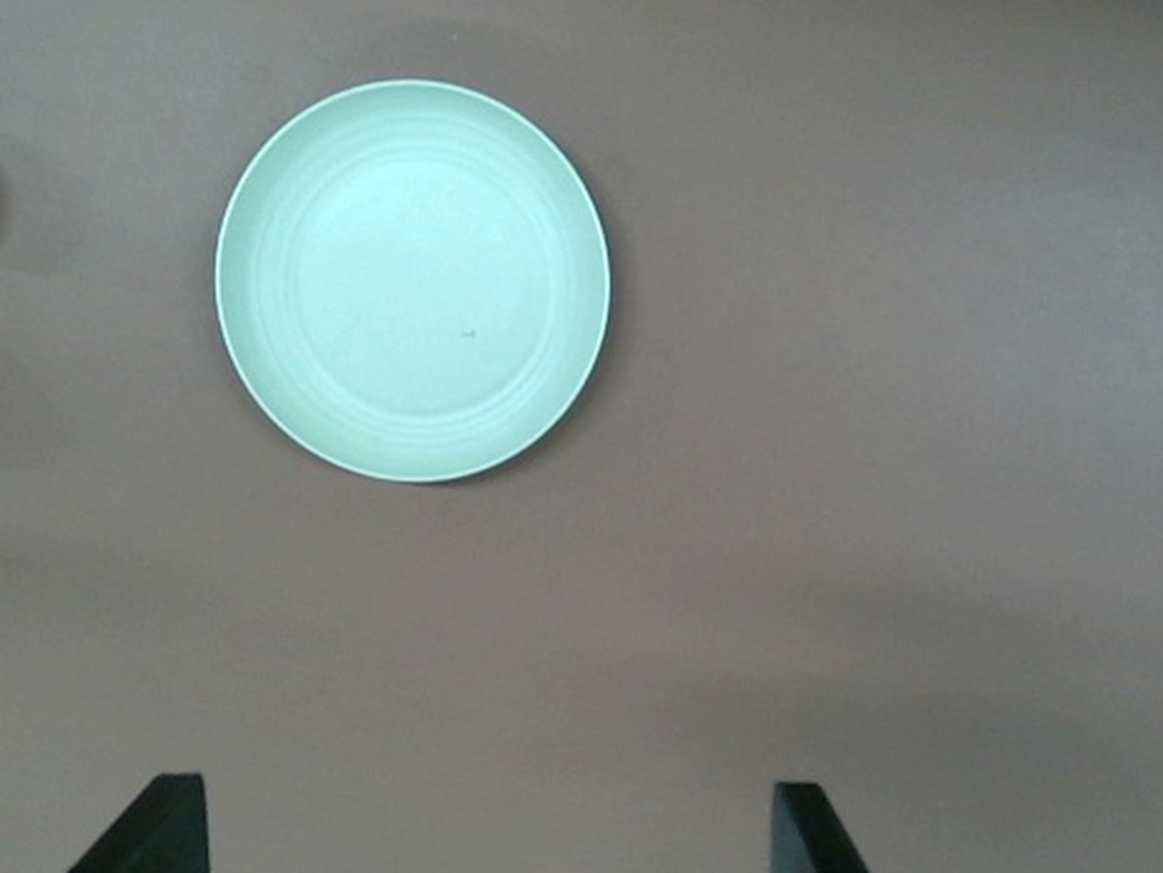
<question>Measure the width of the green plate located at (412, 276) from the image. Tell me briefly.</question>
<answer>Maybe 9 inches.</answer>
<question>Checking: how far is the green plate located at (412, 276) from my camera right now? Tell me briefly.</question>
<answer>The camera is 22 inches from the green plate located at (412, 276).</answer>
